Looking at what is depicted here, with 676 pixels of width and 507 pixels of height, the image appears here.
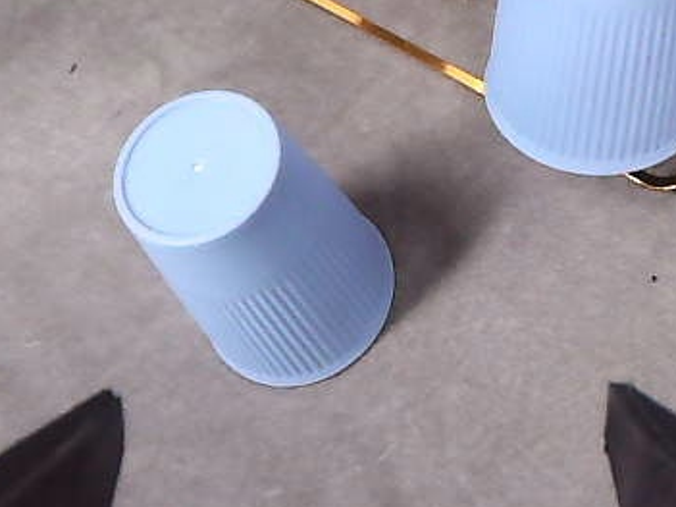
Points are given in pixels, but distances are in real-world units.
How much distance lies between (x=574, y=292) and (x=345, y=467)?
110 millimetres

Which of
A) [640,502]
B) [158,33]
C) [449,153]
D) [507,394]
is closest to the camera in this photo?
[640,502]

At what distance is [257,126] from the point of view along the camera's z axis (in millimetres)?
272

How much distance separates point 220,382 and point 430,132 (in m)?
0.14

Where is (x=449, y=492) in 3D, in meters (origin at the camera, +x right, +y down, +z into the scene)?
(0.040, 0.086, 0.317)

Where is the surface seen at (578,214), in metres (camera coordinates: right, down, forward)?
(0.097, -0.016, 0.347)

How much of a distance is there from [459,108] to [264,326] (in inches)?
5.57

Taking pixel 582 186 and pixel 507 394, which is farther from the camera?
pixel 582 186

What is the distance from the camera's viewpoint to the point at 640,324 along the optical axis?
323 mm

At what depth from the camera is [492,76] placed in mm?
284

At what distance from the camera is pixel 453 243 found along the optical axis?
0.36m

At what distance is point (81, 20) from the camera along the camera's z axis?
0.46 metres

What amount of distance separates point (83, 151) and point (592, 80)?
26.6 cm

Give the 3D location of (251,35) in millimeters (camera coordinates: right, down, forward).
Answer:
(-43, -109, 430)

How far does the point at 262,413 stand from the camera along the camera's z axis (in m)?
0.35

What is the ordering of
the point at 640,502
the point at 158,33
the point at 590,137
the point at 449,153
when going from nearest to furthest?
the point at 640,502, the point at 590,137, the point at 449,153, the point at 158,33

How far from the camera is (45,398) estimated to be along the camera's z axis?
37.6 centimetres

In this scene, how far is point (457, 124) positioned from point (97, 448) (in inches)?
11.42

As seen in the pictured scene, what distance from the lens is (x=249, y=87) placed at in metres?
0.42

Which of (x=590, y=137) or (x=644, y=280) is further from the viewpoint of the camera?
(x=644, y=280)

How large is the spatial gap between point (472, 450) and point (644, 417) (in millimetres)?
218

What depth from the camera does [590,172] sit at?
0.913 feet

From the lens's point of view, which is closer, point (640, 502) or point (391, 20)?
point (640, 502)
